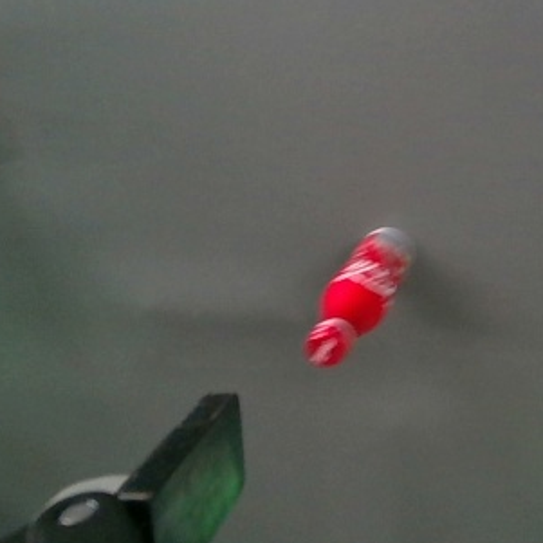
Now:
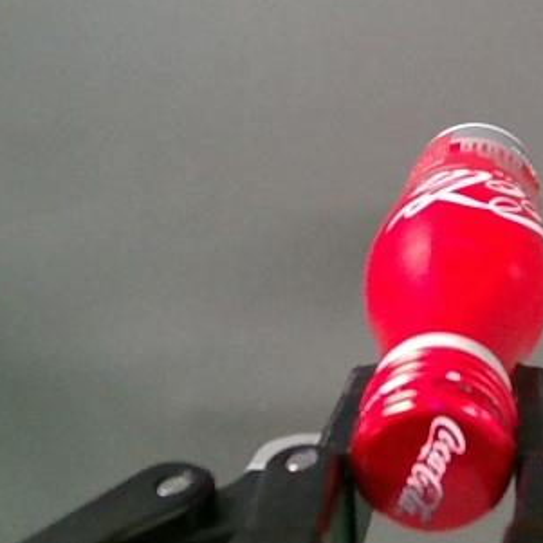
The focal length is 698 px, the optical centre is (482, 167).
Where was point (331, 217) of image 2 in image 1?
[234, 198]
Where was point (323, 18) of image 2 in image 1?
[233, 74]
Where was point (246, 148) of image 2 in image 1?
[183, 147]
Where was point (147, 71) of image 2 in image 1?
[124, 91]
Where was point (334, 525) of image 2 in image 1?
on the gripper
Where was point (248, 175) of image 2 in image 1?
[184, 164]
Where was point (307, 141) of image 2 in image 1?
[221, 149]
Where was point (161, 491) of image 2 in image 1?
on the gripper
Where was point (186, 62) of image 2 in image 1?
[148, 89]
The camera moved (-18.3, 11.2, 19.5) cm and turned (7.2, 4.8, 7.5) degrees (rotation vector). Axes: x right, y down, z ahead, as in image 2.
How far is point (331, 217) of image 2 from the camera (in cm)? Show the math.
In image 1: (234, 198)
Lens distortion: small
With the camera's turn undone = (234, 198) rotated by (-7.2, -4.8, -7.5) degrees = (174, 327)
Disparity in x = 174 - 331 = -157 px
Pixels from centre = 174 - 482 = -308 px
Depth = (focal length * move right - pixels from centre * move ahead) / disparity = (698 * (-18.3) - (-308) * 19.5) / (-157) = (-12773.4 - (-6006)) / (-157) = -6767.4 / (-157) = 43.1 cm
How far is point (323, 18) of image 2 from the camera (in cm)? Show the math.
In image 1: (233, 74)
Lens distortion: small
With the camera's turn undone = (233, 74) rotated by (-7.2, -4.8, -7.5) degrees = (162, 198)
Disparity in y = 198 - 18 = 180 px
Pixels from centre = 198 - 167 = 31 px
Depth = (focal length * move down - pixels from centre * move ahead) / disparity = (698 * 11.2 - 31 * 19.5) / 180 = (7817.6 - 604.5) / 180 = 7213.1 / 180 = 40.1 cm
